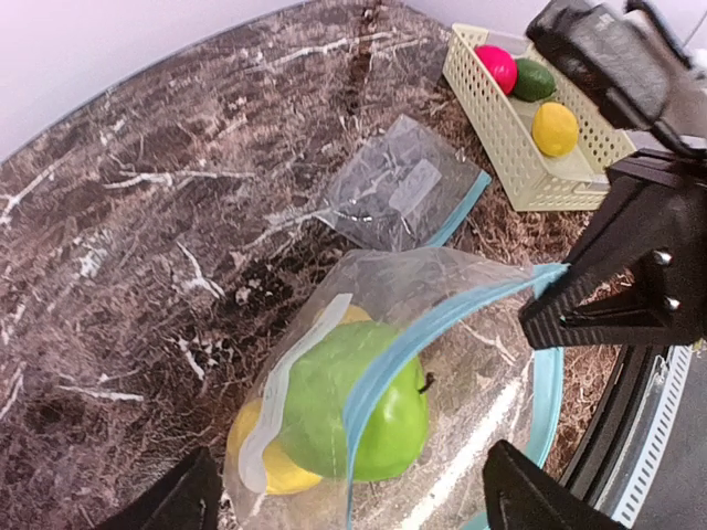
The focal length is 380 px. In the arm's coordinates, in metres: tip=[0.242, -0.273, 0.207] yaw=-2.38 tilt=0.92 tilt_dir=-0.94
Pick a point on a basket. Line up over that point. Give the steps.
Basket: pixel (538, 182)
Where the gripper would land: (310, 458)
Gap right in the picture: about 0.221 m
Gap up in the picture: about 0.240 m
Picture right, in the arm's axes = (cos(yaw), sin(yaw)) = (cos(-2.38), sin(-2.38)) = (-0.724, -0.690)
Picture up, in the arm's axes = (-sin(yaw), cos(yaw)) = (0.690, -0.724)
Move = gap right * picture right + gap up * picture up = 0.221 * (-0.724, -0.690) + 0.240 * (0.690, -0.724) = (0.006, -0.326) m
Target = tip + move = (0.242, -0.273) + (0.006, -0.326) = (0.248, -0.599) m
Distance to move = sqrt(0.006^2 + (-0.326)^2) = 0.326 m
Lined up before moving (within 0.02 m)? 0.326 >= 0.02, so no
